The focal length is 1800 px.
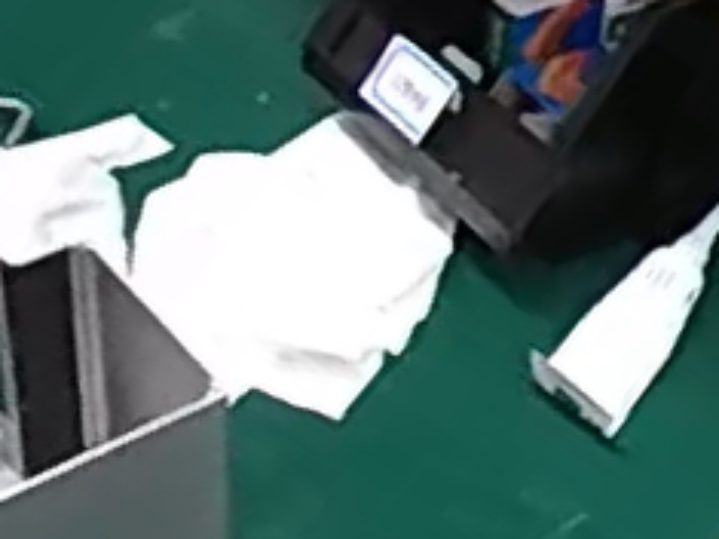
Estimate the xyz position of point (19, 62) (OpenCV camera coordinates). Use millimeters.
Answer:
(-182, -111, 979)

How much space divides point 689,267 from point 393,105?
0.135 metres

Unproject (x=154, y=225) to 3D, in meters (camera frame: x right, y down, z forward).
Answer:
(-0.077, -0.017, 0.685)

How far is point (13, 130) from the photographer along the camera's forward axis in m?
0.742

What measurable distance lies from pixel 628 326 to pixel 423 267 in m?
0.085

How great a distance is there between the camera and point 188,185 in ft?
2.281

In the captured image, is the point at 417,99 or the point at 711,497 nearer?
the point at 711,497

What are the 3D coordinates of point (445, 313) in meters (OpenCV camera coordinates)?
(0.033, 0.017, 0.698)

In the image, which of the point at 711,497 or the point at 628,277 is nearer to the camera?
the point at 711,497

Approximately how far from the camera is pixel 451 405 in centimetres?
65.7

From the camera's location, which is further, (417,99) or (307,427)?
(417,99)

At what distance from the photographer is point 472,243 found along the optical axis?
2.366 feet

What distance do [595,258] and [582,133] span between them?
59 mm

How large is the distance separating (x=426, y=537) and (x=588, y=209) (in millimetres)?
162

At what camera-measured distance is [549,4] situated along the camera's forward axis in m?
0.779

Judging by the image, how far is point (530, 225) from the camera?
27.03 inches

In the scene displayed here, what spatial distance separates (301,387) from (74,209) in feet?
0.429

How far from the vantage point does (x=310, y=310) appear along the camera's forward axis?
2.212ft

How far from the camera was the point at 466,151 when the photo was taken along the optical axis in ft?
2.293

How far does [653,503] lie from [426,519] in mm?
81

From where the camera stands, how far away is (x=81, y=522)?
1.593 ft
